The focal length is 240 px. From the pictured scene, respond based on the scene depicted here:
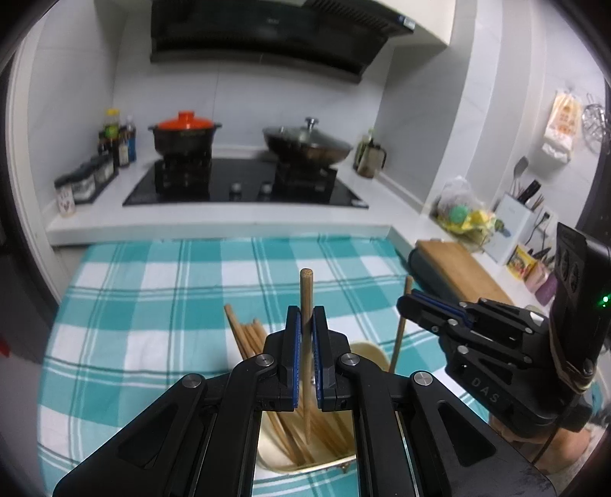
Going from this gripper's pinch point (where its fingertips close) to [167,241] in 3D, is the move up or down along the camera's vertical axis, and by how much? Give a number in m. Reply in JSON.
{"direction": "up", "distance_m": 0.062}

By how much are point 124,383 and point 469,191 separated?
1.09 m

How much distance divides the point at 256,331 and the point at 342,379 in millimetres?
150

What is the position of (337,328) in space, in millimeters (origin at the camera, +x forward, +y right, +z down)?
(415, 61, 137)

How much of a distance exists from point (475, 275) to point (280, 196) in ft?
1.98

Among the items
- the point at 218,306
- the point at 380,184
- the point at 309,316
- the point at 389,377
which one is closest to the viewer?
the point at 389,377

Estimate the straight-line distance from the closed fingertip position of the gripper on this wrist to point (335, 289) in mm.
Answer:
374

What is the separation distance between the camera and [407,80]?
0.77m

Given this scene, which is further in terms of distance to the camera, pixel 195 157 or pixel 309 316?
pixel 195 157

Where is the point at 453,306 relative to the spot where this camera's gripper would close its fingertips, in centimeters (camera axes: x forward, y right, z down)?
(0.4, 10.2, 0.1)

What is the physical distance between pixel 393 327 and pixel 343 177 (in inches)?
28.26

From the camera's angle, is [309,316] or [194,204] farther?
[194,204]

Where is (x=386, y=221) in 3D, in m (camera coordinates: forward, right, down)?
(0.696, 0.257, -0.097)

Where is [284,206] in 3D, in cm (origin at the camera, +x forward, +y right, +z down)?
(63.8, -5.2, -12.9)

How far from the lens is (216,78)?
28.34 inches

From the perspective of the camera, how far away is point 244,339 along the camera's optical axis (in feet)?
0.67

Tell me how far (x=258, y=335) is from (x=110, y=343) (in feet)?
0.97

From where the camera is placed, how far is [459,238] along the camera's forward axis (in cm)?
73.5

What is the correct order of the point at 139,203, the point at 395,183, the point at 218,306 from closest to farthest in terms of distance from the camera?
the point at 218,306 < the point at 139,203 < the point at 395,183

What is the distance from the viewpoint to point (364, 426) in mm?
51

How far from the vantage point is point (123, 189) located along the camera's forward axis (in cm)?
55.8

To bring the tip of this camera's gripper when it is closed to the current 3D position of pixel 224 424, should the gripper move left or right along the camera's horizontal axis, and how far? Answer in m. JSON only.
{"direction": "left", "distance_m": 0.022}

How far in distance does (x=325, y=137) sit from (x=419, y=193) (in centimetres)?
42.3

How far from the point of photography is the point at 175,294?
0.39m

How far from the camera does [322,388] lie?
73mm

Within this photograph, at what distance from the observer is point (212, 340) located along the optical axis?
34.2cm

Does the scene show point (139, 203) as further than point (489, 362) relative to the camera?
Yes
